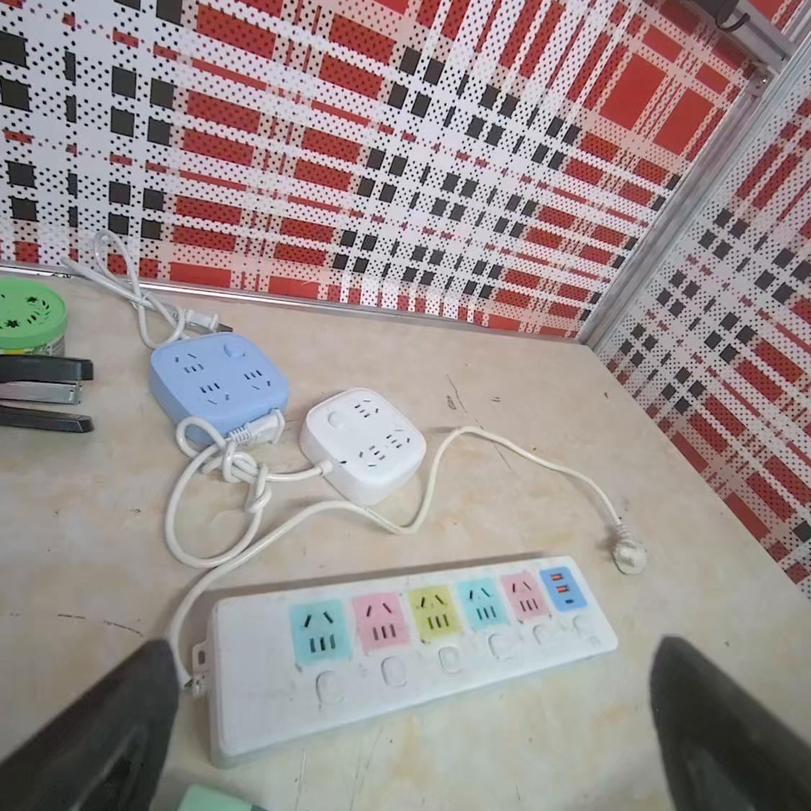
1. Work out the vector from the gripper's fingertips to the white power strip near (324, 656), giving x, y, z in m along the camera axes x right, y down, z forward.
-0.053, 0.098, 0.199
